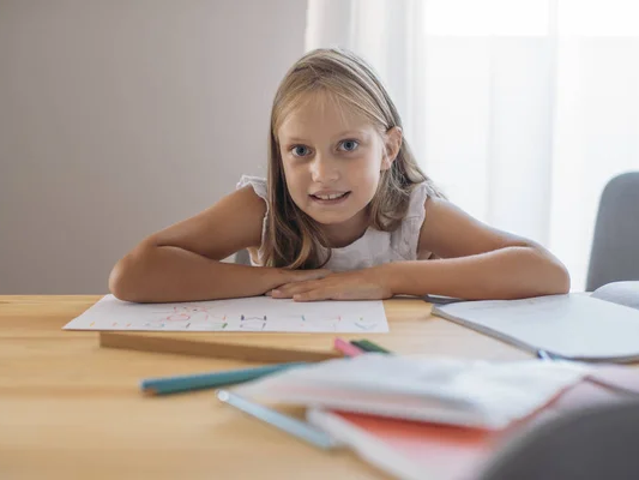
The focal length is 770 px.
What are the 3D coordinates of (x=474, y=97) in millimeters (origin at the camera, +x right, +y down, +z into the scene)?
(462, -424, 2302)

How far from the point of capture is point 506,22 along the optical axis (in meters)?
2.27

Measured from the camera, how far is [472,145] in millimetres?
2320

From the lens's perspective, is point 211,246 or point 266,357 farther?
point 211,246

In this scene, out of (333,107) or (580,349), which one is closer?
(580,349)

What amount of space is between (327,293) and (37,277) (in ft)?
5.02

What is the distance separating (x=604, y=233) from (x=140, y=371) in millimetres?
1036

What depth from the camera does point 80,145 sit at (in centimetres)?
223

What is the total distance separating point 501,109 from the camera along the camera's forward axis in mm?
2296

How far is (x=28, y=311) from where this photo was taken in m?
0.94

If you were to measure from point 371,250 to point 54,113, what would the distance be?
1270mm

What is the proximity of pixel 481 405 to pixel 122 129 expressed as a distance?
6.40ft

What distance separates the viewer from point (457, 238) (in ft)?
4.29

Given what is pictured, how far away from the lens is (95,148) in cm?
223

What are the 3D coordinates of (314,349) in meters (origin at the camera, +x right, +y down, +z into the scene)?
(0.00, 0.10, 0.68)

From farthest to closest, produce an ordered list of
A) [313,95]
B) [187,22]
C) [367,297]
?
[187,22] → [313,95] → [367,297]

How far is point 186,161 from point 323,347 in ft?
5.33

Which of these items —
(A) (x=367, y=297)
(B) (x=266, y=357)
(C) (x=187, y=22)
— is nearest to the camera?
(B) (x=266, y=357)

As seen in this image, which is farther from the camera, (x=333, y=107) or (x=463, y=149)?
(x=463, y=149)

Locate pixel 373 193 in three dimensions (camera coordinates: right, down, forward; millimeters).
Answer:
(89, -76, 1271)

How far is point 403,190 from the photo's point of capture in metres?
1.41

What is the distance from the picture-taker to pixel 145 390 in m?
0.57

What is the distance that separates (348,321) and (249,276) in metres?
0.25
